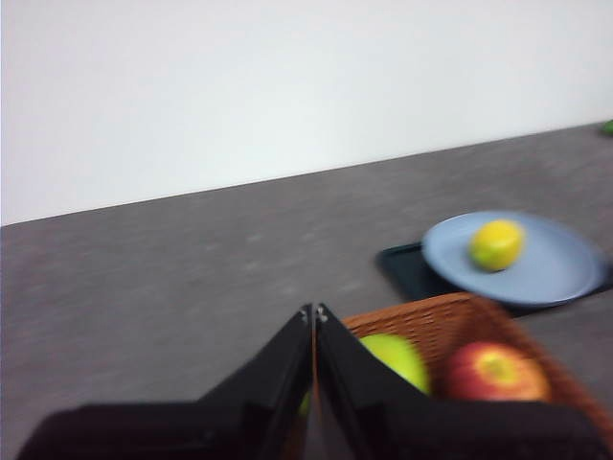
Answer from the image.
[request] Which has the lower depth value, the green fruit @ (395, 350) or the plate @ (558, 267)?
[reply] the green fruit
